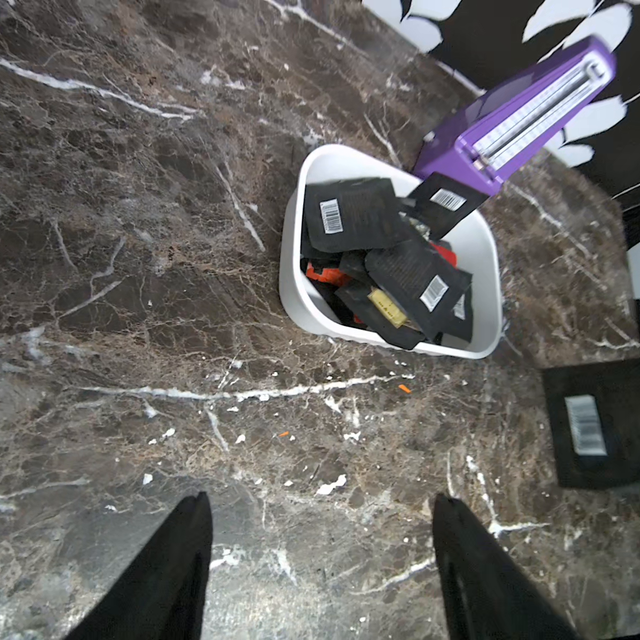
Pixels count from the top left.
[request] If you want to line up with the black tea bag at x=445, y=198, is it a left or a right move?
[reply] Right
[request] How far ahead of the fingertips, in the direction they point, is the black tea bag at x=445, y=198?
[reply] 32.9 centimetres
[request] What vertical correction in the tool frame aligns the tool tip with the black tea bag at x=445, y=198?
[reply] 1.5 centimetres up
